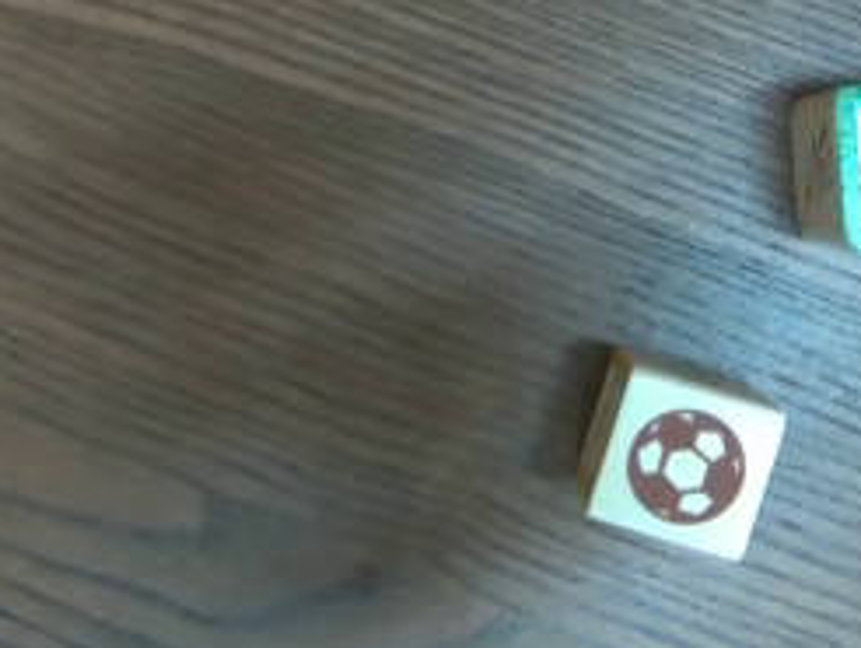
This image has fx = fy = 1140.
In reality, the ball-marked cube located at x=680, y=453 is 3.3 cm wide.
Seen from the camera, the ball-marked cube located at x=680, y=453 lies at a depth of 21.1 cm.
